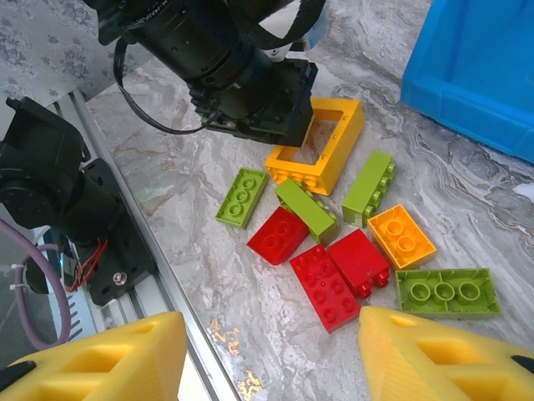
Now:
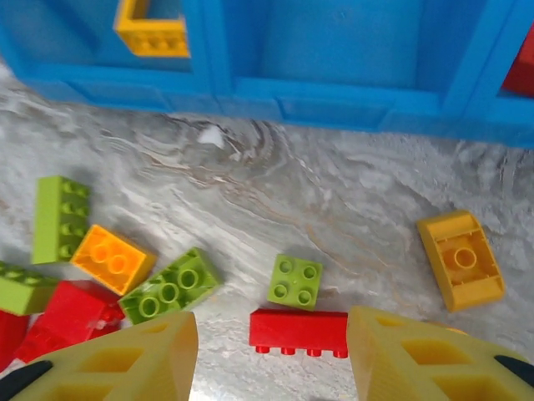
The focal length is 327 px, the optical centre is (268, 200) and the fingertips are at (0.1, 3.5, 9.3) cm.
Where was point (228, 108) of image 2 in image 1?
out of view
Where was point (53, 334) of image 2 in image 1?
[335, 264]
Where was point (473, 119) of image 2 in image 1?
out of view
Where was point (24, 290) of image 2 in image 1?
[328, 219]
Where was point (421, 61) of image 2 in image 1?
out of view
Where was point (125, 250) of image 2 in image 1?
[417, 236]
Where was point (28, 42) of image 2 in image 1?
[432, 55]
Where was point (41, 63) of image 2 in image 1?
[425, 73]
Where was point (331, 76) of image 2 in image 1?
out of view
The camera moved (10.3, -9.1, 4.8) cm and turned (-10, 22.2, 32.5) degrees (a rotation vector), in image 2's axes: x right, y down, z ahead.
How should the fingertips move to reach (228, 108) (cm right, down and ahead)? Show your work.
In image 1: out of view, so can't triangulate
Estimated depth ≈ 22.8 cm
Right of the camera = (x - centre x) × depth / focal length = (228 - 268) × 22.8 / 327 = -2.8 cm
Down from the camera = (y - centre y) × depth / focal length = (108 - 200) × 22.8 / 327 = -6.4 cm
Offset = (right, down, depth) - fingertips = (-2.8, -6.4, 22.8) - (0.1, 3.5, 9.3) = (-2.9, -9.9, 13.5) cm
Between the fingers? no
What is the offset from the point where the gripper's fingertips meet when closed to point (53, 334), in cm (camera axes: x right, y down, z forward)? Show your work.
In image 1: (335, 264)
Lens distortion: small
With the camera's turn undone = (335, 264) rotated by (10, -22.2, -32.5) degrees = (221, 198)
Parallax in x = 221 - 53 = 168 px
Pixels from centre = 221 - 268 = -47 px
Depth = (focal length × move right - pixels from centre × move ahead) / parallax = (327 × 10.3 - (-47) × 4.8) / 168 = (3368.1 - (-225.6)) / 168 = 3593.7 / 168 = 21.4 cm
Right of the camera ≈ -14.2 cm
Down from the camera ≈ 8.9 cm
Offset = (right, down, depth) - fingertips = (-14.2, 8.9, 21.4) - (0.1, 3.5, 9.3) = (-14.3, 5.4, 12.1) cm
Between the fingers? no
